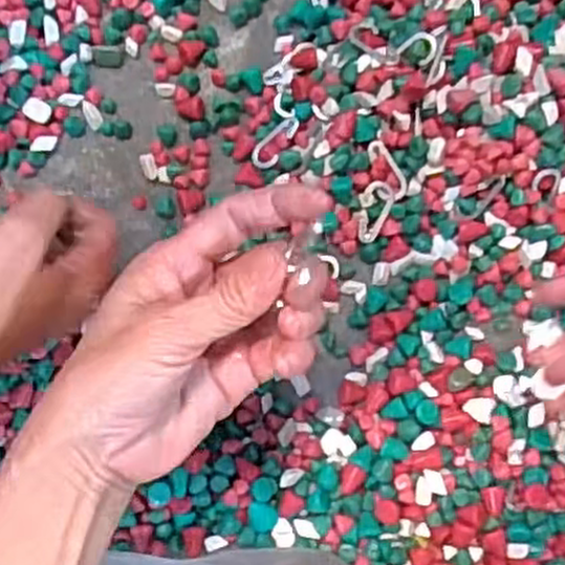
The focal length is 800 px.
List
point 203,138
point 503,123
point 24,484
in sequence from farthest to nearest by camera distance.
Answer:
point 203,138, point 503,123, point 24,484

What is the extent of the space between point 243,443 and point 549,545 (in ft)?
0.608

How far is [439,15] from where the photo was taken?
481mm

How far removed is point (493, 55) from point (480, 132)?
45mm

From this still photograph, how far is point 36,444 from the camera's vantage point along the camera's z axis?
30.3 centimetres

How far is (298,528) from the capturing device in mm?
464

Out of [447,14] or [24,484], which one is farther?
[447,14]

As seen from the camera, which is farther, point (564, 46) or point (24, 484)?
point (564, 46)

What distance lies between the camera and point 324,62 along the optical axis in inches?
19.51

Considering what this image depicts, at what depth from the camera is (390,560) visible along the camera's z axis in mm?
452

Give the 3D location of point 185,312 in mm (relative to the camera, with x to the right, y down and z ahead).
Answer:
(-36, 11, 299)

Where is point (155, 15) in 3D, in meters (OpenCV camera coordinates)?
(-0.080, -0.169, 0.514)

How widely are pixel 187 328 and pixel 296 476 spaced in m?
0.195

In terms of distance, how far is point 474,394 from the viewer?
1.563 feet

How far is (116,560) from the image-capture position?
413 millimetres

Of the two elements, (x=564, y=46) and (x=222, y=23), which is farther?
(x=222, y=23)

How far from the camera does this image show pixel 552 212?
1.573 feet

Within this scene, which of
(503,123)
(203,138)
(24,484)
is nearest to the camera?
(24,484)

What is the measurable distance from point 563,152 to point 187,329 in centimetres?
27.5

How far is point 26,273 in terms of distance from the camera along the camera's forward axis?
1.172ft

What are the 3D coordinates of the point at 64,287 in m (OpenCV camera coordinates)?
(-0.104, 0.003, 0.381)

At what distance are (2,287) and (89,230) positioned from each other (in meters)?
0.070
